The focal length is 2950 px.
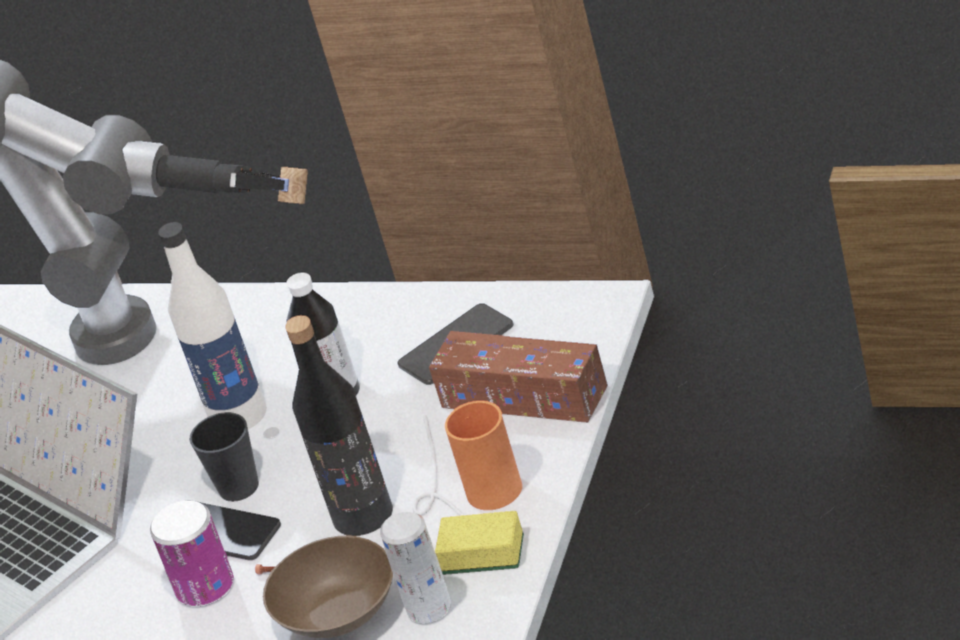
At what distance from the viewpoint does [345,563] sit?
3466 mm

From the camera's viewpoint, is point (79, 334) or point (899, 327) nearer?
point (79, 334)

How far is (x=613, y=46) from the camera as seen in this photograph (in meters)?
5.869

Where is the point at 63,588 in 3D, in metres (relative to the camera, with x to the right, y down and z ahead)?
(-0.505, 0.326, 3.574)

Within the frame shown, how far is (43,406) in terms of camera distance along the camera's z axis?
3682 mm

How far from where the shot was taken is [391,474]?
3604 millimetres

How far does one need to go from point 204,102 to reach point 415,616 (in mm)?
2833

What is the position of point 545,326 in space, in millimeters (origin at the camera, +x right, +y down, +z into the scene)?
(84, 8, 3761)

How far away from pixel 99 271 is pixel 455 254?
128.4cm

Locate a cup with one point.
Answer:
(226, 454)

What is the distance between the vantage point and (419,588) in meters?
3.346

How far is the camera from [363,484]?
11.438 ft

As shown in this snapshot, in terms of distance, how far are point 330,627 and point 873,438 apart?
1.671m

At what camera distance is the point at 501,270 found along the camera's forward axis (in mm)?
5016

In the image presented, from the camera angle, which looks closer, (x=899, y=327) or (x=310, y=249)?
(x=899, y=327)

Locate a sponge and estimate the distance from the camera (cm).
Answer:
(479, 542), 341.3 cm

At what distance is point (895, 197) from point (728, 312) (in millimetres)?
640

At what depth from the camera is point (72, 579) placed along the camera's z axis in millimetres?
3580

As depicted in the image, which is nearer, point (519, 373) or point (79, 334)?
point (519, 373)
